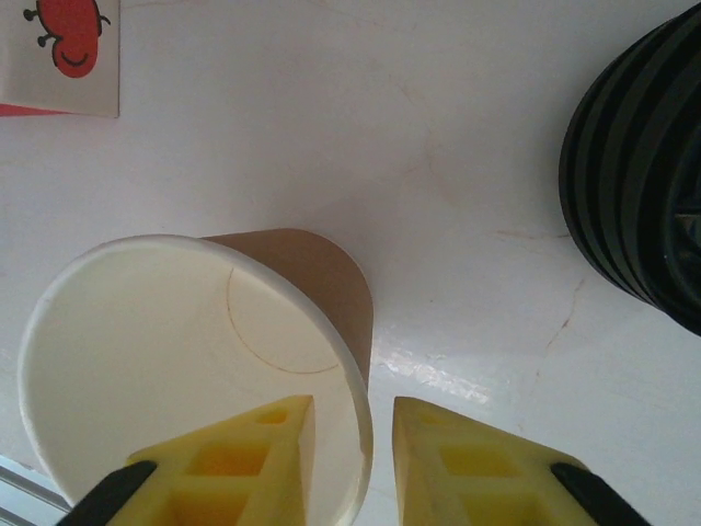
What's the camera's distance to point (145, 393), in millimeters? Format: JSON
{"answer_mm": 136}
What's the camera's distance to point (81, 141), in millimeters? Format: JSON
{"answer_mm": 188}
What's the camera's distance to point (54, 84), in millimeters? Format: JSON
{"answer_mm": 149}
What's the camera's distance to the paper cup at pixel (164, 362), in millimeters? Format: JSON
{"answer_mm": 146}
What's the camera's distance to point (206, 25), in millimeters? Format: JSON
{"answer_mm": 166}
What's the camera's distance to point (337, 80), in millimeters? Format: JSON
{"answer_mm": 161}
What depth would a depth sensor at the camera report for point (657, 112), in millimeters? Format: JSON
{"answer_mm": 93}
